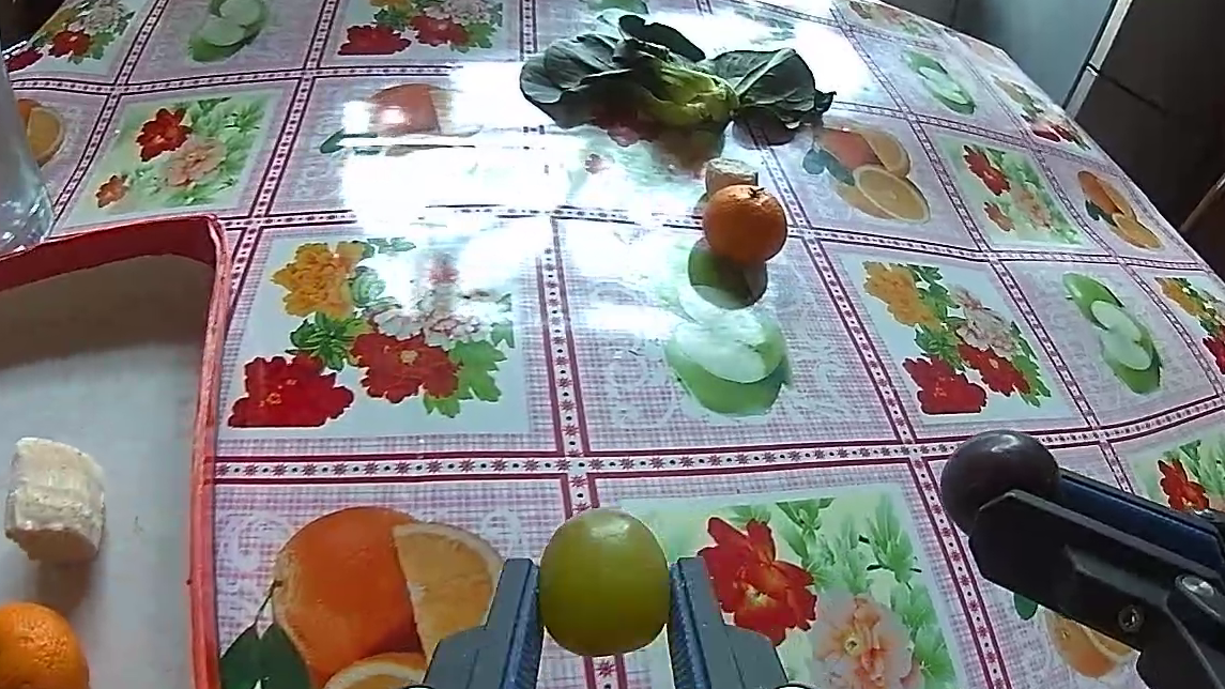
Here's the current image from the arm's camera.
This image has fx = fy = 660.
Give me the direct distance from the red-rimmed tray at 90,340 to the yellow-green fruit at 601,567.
The distance separating the red-rimmed tray at 90,340 and the yellow-green fruit at 601,567 is roughly 21.0cm.
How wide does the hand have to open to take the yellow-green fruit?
The yellow-green fruit is approximately 2.3cm in width.
